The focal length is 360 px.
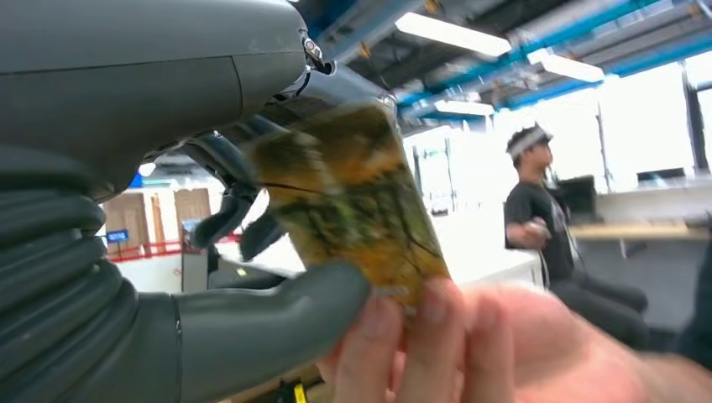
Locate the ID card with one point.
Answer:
[353,202]

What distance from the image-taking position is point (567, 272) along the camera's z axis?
1.710m
